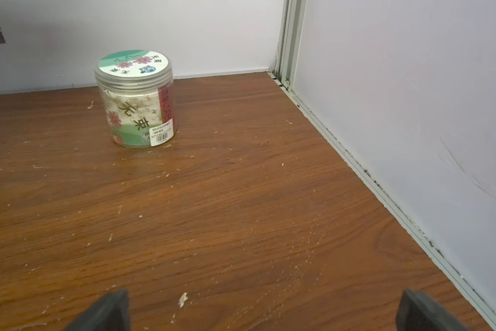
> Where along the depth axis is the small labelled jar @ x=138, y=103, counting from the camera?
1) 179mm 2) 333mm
2) 333mm
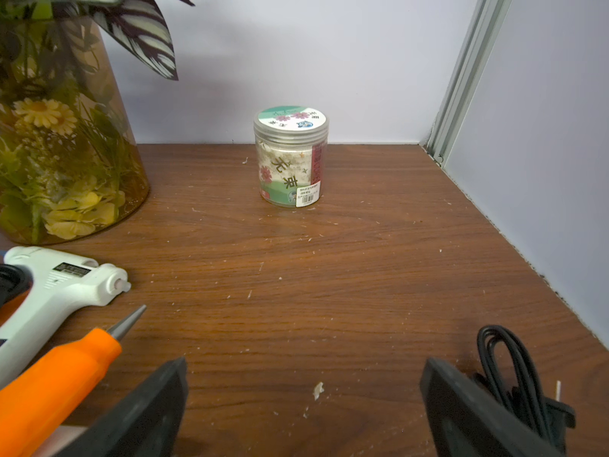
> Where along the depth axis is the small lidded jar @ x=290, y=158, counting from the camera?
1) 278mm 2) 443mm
1) 278mm
